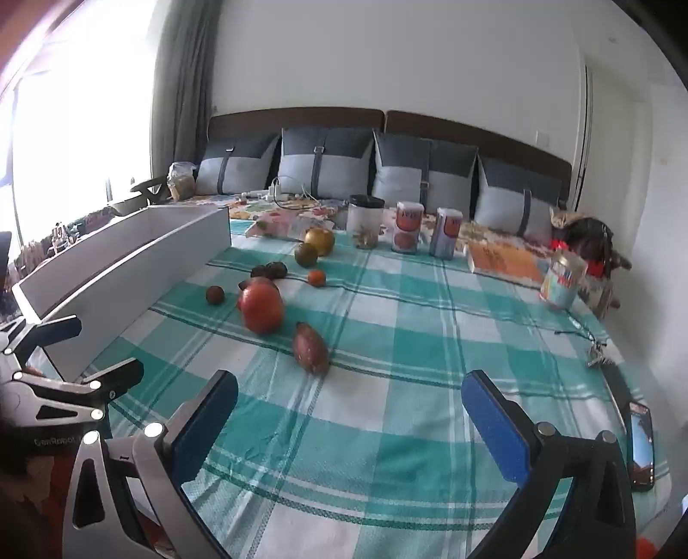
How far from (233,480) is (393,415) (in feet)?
0.570

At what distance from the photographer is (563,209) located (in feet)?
3.874

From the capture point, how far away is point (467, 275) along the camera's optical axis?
55.4 centimetres

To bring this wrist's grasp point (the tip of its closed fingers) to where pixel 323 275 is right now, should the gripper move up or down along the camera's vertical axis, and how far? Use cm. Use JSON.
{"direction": "up", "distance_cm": 7.1}

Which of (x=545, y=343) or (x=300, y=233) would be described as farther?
(x=300, y=233)

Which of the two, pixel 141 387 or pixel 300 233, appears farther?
pixel 300 233

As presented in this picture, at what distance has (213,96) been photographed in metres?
1.394

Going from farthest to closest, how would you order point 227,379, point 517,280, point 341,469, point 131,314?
point 517,280 → point 131,314 → point 341,469 → point 227,379

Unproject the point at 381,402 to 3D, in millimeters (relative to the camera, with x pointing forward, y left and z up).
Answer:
(272, -37, -116)

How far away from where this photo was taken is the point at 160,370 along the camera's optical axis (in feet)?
0.871

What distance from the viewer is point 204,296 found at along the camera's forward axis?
40.9 cm

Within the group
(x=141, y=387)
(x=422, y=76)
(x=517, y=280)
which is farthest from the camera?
(x=422, y=76)

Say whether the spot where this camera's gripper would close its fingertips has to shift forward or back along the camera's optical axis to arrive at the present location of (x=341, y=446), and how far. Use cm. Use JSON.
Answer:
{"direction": "forward", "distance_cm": 9.3}

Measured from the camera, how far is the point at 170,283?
1.334 feet

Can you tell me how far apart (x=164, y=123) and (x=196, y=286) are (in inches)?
69.50

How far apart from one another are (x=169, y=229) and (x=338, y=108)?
1.266 m

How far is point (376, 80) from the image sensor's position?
121.6 centimetres

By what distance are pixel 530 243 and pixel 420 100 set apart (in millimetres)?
1041

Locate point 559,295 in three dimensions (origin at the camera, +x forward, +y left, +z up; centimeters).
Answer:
(43.6, -45.2, 0.0)

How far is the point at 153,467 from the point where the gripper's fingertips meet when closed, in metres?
0.100

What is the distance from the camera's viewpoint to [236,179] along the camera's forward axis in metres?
1.385

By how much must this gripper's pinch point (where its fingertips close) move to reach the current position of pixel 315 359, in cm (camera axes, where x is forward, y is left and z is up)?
(14.8, 3.6, -3.2)

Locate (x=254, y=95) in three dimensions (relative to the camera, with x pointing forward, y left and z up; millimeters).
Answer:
(1365, 649, 1388)

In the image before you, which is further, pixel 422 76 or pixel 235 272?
pixel 422 76

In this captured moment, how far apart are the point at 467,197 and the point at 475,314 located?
3.631 feet

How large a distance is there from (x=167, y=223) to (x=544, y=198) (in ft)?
5.632

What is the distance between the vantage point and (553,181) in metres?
1.120
